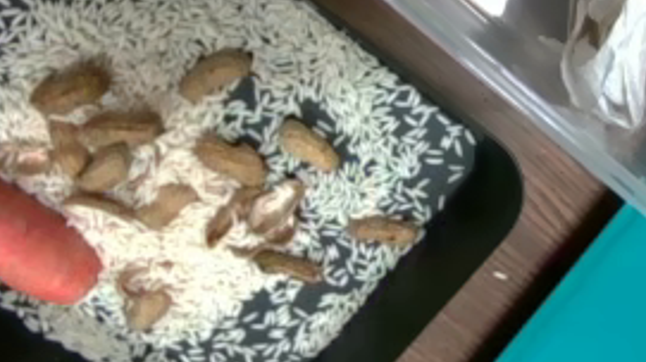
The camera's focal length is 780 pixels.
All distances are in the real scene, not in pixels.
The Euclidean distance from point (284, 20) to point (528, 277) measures 147mm.
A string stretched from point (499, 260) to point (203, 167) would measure 125mm.
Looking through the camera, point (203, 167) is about 297mm away.
